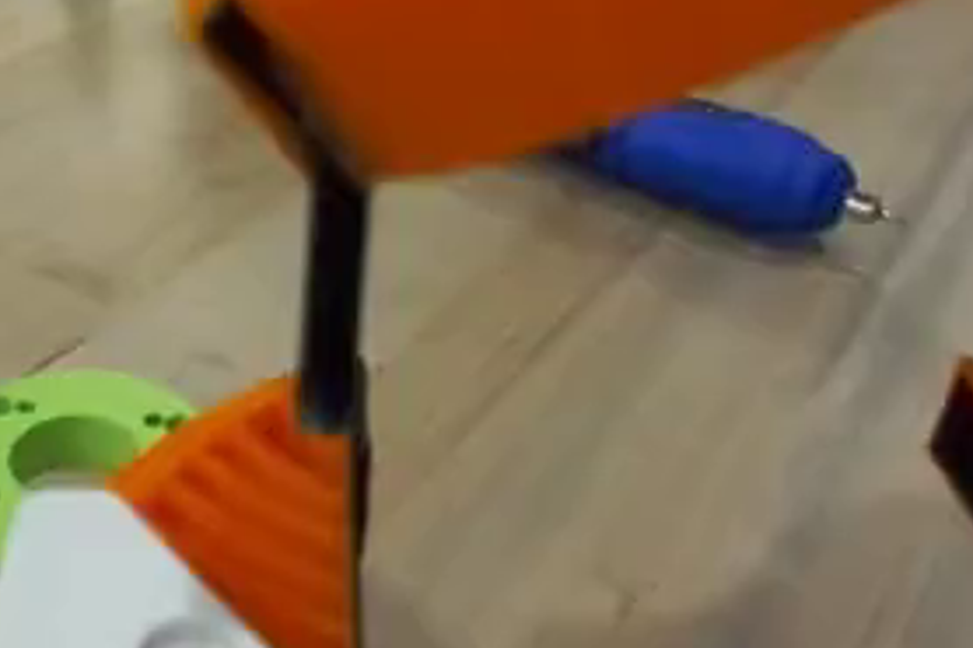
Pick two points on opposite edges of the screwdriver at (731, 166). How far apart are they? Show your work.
Real size ≈ 4.8 cm
Edges: (712, 220), (752, 112)
Size in pixels = sqrt((752 - 712)^2 + (220 - 112)^2) = 115 px
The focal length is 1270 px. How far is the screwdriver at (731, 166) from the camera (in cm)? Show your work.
Distance from the camera = focal length * real size / size in pixels = 1270 * 4.8 / 115 = 53.0 cm
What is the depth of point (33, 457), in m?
0.397
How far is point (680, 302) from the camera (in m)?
0.511
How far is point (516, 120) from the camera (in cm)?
8.1
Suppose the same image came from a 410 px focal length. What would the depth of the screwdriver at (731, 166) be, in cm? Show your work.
Distance from the camera = focal length * real size / size in pixels = 410 * 4.8 / 115 = 17.1 cm
